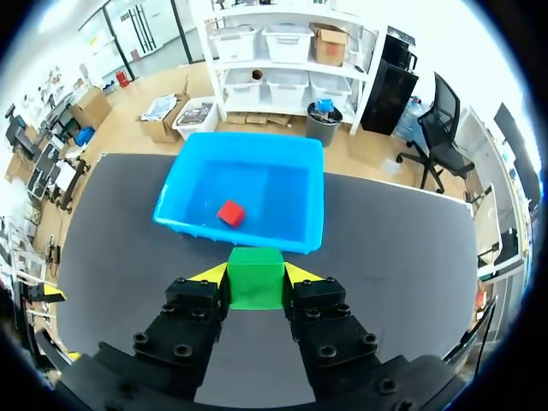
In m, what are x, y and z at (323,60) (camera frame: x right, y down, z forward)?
(0.370, -0.876, 0.838)

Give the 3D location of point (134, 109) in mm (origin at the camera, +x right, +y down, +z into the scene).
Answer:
(-1777, -1253, 1784)

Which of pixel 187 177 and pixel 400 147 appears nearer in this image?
pixel 187 177

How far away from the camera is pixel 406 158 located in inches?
46.53

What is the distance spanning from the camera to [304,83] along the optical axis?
107.5 cm

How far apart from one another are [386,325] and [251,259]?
0.273m

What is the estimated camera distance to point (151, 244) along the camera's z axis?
0.885ft

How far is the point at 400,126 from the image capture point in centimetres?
119.2

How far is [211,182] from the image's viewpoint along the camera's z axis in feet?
1.037

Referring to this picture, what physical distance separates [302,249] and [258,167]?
18.2cm

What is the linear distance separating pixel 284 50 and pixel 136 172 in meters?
1.018

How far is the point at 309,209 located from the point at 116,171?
46.8 centimetres

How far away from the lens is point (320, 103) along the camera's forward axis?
3.488 feet

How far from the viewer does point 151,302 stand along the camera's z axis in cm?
22.3

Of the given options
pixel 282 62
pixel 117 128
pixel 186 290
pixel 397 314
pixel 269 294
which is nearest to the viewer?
pixel 186 290

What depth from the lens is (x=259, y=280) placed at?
0.098m

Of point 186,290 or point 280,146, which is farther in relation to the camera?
point 280,146

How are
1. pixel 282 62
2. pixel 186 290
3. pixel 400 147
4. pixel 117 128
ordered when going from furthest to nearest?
1. pixel 117 128
2. pixel 400 147
3. pixel 282 62
4. pixel 186 290

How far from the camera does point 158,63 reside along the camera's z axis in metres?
2.200

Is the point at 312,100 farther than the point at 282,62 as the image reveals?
Yes

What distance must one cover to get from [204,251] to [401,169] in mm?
1521

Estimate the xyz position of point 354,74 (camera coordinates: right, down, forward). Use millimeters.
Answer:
(575, -808, 843)

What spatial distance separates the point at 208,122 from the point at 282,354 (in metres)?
1.444
